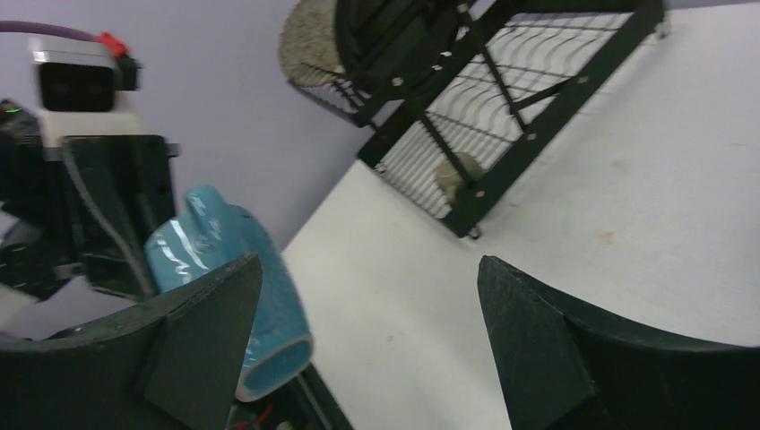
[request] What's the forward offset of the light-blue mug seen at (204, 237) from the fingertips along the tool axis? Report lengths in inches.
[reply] about 2.0 inches
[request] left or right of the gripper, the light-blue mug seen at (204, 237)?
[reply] left
